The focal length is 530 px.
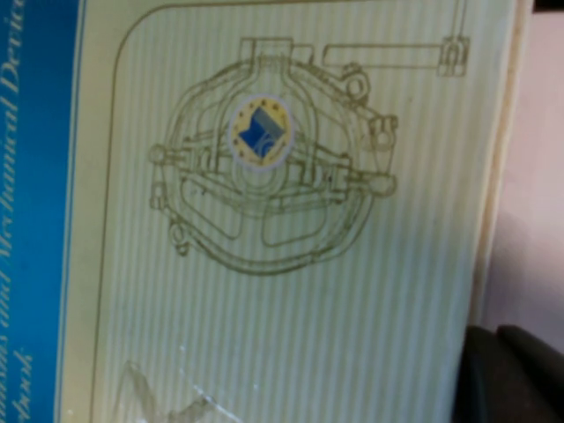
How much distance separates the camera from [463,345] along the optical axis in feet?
0.36

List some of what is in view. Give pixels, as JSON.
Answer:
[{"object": "blue-and-yellow emblem", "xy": [263, 132]}, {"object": "blue band", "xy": [35, 176]}]

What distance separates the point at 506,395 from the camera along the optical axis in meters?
0.09

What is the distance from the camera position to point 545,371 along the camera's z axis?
0.309ft
